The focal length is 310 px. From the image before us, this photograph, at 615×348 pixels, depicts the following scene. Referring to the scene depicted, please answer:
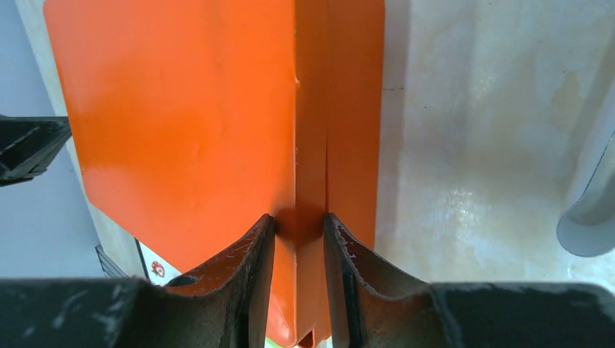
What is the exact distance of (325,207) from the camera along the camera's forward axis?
0.146 m

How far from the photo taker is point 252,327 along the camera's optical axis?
0.275 ft

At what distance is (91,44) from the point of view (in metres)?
0.240

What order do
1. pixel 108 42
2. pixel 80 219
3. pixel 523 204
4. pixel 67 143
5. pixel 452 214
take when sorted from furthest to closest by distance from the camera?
1. pixel 80 219
2. pixel 67 143
3. pixel 108 42
4. pixel 452 214
5. pixel 523 204

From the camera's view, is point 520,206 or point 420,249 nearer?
point 520,206

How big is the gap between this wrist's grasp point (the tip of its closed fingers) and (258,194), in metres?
0.022

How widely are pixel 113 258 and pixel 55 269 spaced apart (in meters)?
0.163

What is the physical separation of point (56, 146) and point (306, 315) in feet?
1.182

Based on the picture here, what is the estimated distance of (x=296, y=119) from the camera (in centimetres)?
12.2

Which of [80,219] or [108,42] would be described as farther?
[80,219]

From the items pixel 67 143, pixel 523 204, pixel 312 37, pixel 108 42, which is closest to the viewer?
pixel 312 37

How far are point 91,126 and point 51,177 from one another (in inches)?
21.50

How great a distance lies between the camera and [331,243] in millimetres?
114

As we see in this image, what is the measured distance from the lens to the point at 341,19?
131 millimetres

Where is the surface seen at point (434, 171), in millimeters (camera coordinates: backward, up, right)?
(-164, 2, 67)

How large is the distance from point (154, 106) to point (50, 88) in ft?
1.929

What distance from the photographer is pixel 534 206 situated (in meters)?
0.139

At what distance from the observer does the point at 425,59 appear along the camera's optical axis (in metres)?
0.149

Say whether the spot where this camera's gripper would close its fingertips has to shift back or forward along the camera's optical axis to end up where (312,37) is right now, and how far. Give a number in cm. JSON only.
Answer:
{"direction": "back", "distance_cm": 3.0}

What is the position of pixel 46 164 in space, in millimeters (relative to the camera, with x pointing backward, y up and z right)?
(-363, 13, -307)

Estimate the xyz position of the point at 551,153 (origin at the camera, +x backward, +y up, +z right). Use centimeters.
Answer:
(-12.9, 0.9, 10.1)

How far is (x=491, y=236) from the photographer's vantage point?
6.13 inches

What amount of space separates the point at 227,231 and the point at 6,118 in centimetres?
33.1

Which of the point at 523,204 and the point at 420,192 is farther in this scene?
the point at 420,192

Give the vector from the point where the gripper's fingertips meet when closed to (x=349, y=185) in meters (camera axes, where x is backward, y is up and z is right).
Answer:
(-0.014, 0.016, 0.026)

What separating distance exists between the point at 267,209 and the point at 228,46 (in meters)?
0.075

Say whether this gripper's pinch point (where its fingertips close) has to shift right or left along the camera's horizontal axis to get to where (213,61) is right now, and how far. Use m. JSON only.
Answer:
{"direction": "left", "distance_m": 0.040}
